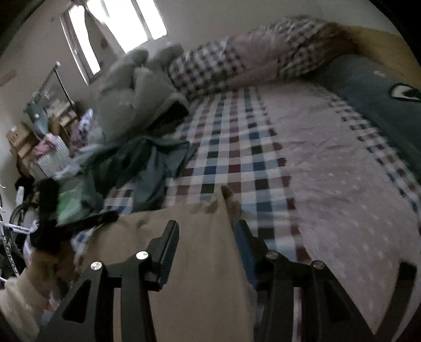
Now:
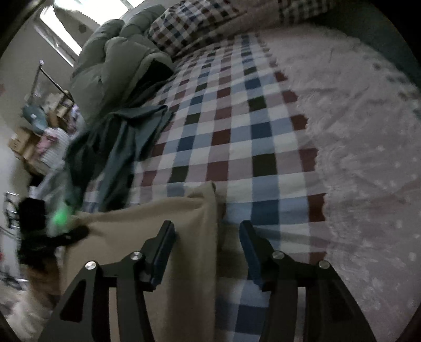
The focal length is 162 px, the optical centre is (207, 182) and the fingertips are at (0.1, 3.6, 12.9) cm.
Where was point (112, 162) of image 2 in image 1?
[152, 174]
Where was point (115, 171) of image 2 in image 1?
[157, 182]
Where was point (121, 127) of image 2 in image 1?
[152, 150]
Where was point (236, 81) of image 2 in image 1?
[242, 132]
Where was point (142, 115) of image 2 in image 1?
[171, 145]
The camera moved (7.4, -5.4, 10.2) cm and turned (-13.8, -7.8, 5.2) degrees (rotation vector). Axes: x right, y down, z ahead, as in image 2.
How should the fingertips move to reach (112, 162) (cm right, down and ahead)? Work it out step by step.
Same point in image 1: (152, 174)
Lens distortion: too large to triangulate
Depth by eye ≈ 22.0 cm
Right of the camera ≈ -14.8 cm
Down from the camera ≈ -3.1 cm
From the fingertips = (right, down, depth) − fingertips = (-14.8, -3.1, 22.0) − (0.1, 3.6, 12.9) = (-14.9, -6.7, 9.1) cm
Would closing now pinch that exact spot? no
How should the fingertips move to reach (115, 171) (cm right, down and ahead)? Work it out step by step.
Same point in image 1: (157, 182)
Lens distortion: too large to triangulate
Depth by eye ≈ 20.9 cm
Right of the camera ≈ -13.5 cm
Down from the camera ≈ -1.5 cm
From the fingertips = (right, down, depth) − fingertips = (-13.5, -1.5, 20.9) − (0.1, 3.6, 12.9) = (-13.6, -5.1, 8.0) cm
Would closing now pinch that exact spot? no
